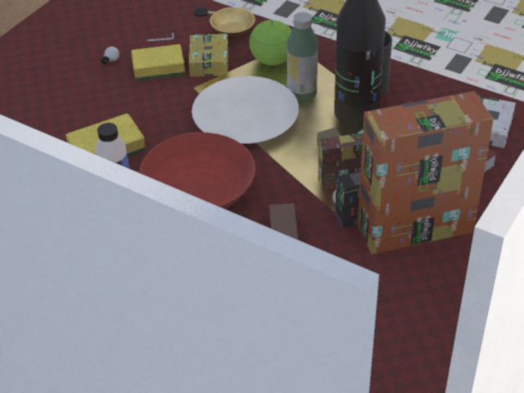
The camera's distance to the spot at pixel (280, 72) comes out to 1.75 meters.
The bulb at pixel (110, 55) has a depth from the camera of 1.77 meters.
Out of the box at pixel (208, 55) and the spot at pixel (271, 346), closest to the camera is the spot at pixel (271, 346).
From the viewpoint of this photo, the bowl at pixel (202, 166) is 1.57 meters away.
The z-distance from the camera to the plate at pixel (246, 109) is 1.68 meters.
